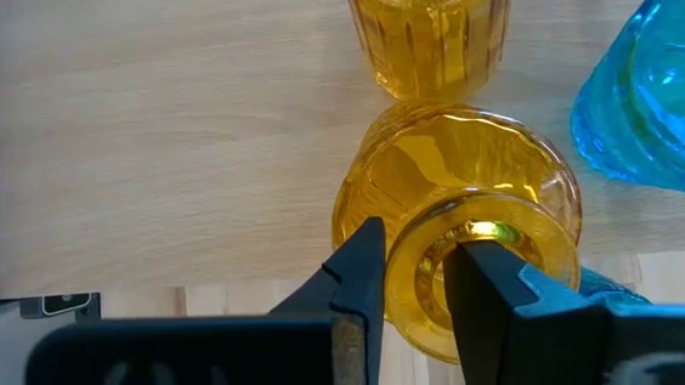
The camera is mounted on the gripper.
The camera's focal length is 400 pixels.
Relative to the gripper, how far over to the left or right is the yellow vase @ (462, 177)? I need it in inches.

Estimate: 0.5 inches to the right.

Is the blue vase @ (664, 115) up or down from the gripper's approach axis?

Go up.

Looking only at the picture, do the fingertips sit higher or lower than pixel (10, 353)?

In the picture, the fingertips appear higher than pixel (10, 353).

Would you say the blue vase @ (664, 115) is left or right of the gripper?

Pretty sure it's right.

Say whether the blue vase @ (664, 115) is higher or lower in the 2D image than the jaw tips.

In the 2D image, the blue vase @ (664, 115) appears higher than the jaw tips.

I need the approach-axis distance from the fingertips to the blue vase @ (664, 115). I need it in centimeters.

0.9 centimeters forward.

